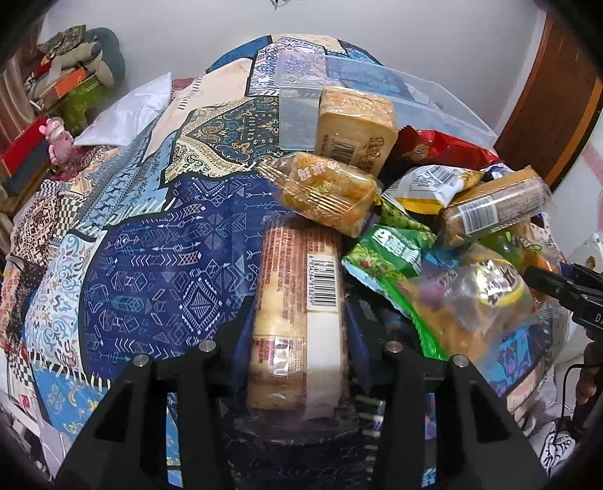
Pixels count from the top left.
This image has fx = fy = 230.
**Which one is deeper in the image, the point at (x=181, y=62) or the point at (x=372, y=57)?**
the point at (x=181, y=62)

**Could you check which is nearer to the camera, the point at (x=479, y=167) or the point at (x=250, y=143)?**
the point at (x=479, y=167)

**For the point at (x=223, y=64) and the point at (x=357, y=147), which is farther from the camera?**
the point at (x=223, y=64)

